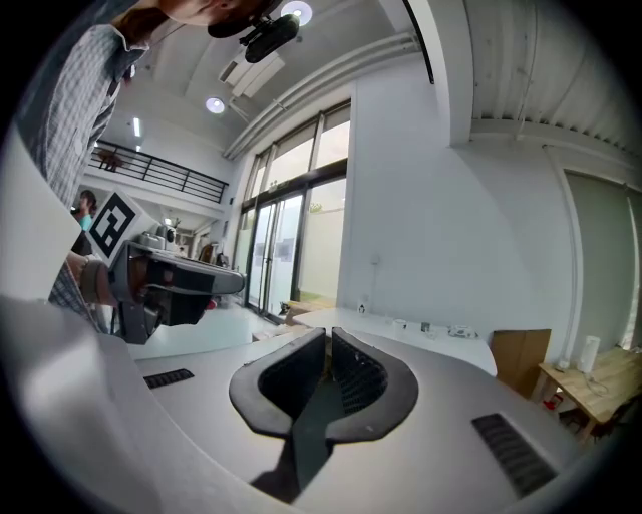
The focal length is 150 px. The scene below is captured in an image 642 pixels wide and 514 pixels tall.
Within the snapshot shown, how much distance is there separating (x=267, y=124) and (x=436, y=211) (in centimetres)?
491.9

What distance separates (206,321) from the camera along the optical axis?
2.101 meters

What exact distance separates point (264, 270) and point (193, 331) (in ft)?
5.370

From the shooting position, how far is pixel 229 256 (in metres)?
3.835

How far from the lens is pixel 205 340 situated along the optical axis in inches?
61.15

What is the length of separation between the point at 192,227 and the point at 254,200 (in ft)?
10.319

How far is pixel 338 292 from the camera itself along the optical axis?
1.532 metres

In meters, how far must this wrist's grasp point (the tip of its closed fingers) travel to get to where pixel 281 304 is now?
1.957

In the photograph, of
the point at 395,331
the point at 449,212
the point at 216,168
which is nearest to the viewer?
the point at 395,331

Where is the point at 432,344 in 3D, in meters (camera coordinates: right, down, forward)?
(0.550, 0.462, 0.617)

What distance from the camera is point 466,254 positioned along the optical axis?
36.93 inches

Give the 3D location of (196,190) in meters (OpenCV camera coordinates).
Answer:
(-4.284, -2.145, 3.860)

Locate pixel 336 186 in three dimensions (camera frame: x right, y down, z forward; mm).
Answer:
(163, -1071, 2226)

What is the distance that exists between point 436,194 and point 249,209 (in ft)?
13.830

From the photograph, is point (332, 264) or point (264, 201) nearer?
point (332, 264)

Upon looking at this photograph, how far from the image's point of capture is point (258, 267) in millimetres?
3087

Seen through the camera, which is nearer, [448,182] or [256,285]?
[448,182]

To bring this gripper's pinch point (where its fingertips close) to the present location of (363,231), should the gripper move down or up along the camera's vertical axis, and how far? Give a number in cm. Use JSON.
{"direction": "up", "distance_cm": 29.5}

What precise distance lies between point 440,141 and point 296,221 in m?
2.328

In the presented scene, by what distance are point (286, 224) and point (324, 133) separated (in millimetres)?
2072

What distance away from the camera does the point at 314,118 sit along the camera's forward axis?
2963 millimetres

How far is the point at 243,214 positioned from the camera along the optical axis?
406.0cm

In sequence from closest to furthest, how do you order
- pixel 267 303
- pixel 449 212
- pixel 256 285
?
pixel 449 212 < pixel 267 303 < pixel 256 285

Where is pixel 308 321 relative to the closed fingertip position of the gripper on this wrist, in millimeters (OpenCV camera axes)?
(-110, 388, 845)

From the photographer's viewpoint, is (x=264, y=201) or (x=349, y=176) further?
(x=264, y=201)

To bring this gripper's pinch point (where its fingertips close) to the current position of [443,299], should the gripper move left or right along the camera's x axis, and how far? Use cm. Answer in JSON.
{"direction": "right", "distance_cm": 93.7}

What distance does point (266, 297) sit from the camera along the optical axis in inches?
108.58
